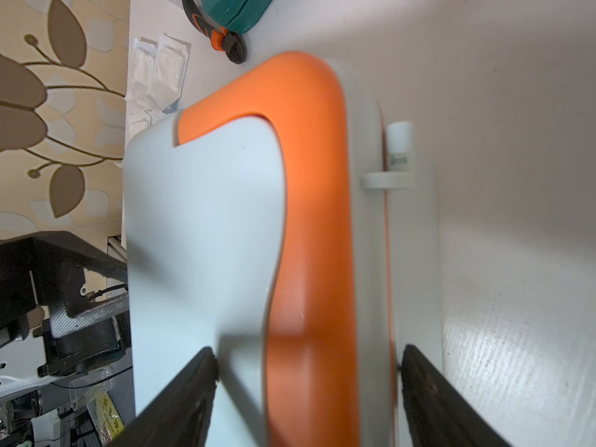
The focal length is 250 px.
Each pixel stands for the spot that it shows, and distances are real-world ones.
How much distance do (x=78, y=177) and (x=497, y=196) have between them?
76.9 cm

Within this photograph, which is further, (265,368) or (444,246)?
(444,246)

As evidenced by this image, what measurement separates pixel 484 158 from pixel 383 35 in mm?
123

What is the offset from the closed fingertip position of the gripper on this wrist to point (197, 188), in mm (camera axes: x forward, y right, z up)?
(6, -43, 63)

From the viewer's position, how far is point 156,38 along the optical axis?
1.422 ft

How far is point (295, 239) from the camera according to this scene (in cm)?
7.4

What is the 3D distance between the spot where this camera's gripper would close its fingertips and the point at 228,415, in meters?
0.035

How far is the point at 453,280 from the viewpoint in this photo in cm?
18.1

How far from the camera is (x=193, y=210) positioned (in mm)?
105

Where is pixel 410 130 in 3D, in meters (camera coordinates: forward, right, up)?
(0.081, 0.037, 0.029)

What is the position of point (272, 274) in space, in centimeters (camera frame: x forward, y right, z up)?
(8.0, -0.8, -1.5)

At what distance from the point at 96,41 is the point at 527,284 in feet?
2.657

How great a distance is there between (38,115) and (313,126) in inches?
28.10

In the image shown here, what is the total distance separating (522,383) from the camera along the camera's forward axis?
16.0cm

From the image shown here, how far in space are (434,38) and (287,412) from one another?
23.3cm

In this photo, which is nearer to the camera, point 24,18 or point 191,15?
point 191,15

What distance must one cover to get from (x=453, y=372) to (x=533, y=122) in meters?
0.167

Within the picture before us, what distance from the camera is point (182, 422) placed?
7.4 centimetres

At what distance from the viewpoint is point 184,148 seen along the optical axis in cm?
10.7

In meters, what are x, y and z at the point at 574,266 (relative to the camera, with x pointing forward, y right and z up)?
(0.143, 0.163, -0.024)

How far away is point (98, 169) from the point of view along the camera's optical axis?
1.997 feet

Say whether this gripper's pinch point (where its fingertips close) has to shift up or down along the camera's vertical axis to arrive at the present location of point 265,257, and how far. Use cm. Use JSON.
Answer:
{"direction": "up", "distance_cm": 3.9}

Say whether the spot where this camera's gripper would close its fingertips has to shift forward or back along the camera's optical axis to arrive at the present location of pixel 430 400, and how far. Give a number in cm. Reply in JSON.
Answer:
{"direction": "back", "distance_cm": 2.2}

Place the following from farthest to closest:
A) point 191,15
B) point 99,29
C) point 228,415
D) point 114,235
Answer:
point 114,235, point 99,29, point 191,15, point 228,415

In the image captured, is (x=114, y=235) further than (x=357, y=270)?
Yes

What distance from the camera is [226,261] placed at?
3.66 inches

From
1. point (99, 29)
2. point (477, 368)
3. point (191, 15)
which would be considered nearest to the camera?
point (477, 368)
